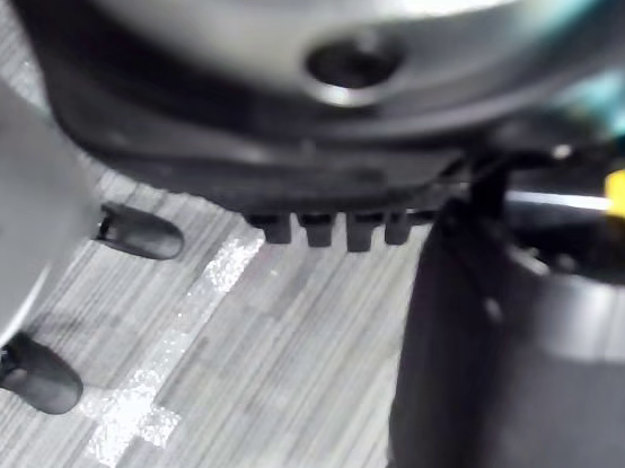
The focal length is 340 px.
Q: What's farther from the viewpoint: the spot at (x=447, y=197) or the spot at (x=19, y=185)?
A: the spot at (x=19, y=185)
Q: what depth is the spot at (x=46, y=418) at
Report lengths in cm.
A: Roughly 52.9 cm.
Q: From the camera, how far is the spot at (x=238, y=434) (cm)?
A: The depth is 58.6 cm.
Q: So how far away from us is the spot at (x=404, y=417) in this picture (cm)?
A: Estimated at 6.7 cm.
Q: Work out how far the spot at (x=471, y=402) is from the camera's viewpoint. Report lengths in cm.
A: Around 4.9 cm.
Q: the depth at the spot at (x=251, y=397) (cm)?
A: Roughly 59.8 cm from the viewpoint.
